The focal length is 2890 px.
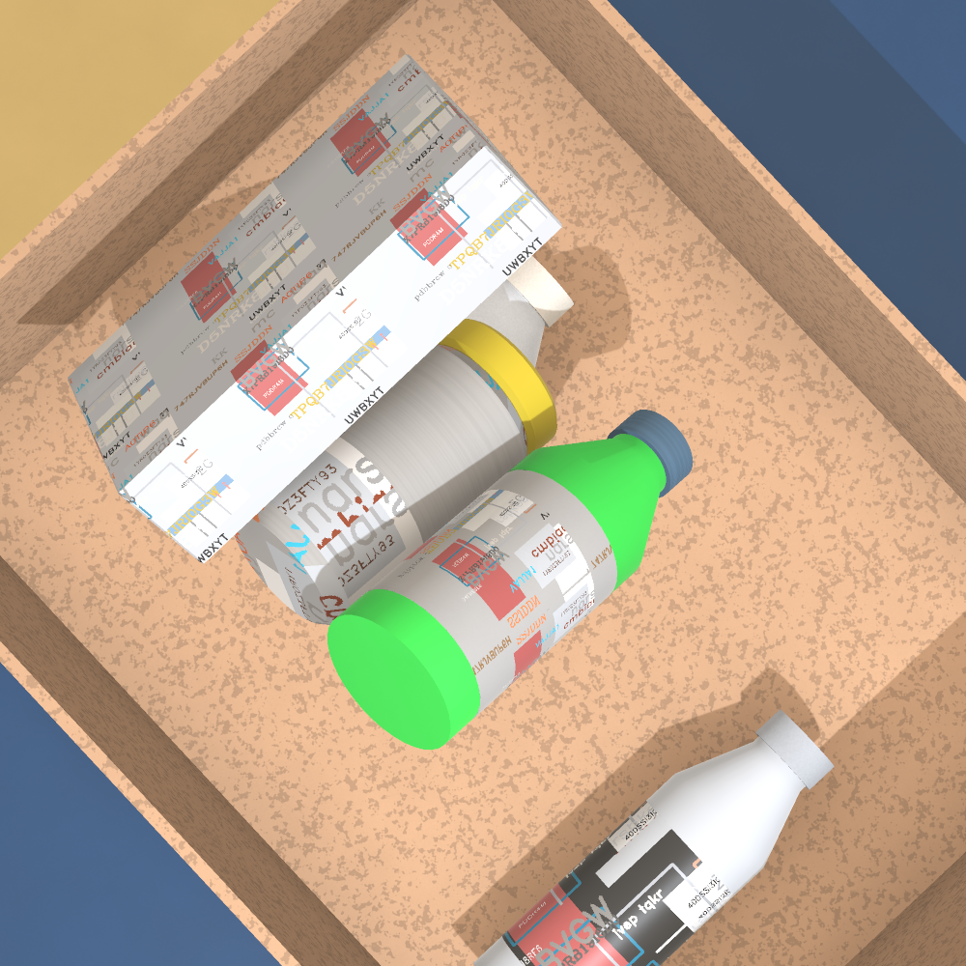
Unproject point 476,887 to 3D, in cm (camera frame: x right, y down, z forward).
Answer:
(-0.2, 15.8, 113.0)

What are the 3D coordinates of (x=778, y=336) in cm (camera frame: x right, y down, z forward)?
(11.6, -5.8, 113.7)

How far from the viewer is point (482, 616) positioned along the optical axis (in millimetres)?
967

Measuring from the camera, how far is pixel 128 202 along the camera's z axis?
3.380ft

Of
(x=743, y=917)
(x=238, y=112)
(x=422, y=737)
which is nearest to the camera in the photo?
(x=422, y=737)

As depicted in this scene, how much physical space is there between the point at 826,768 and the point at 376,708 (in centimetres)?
20.0

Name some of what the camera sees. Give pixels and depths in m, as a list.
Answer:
- bottle [505,580]: 0.975 m

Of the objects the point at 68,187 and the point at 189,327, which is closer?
the point at 189,327

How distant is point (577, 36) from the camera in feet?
3.429

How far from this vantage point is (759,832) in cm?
108.8

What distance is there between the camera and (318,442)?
0.985m

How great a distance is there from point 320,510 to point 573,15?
7.75 inches

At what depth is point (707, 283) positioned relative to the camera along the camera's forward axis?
3.733 feet

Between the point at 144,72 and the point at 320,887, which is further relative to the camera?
the point at 144,72

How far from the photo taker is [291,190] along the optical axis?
1.019 metres

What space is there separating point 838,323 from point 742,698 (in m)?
0.165

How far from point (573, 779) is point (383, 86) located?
287 millimetres

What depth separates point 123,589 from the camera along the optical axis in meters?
1.134
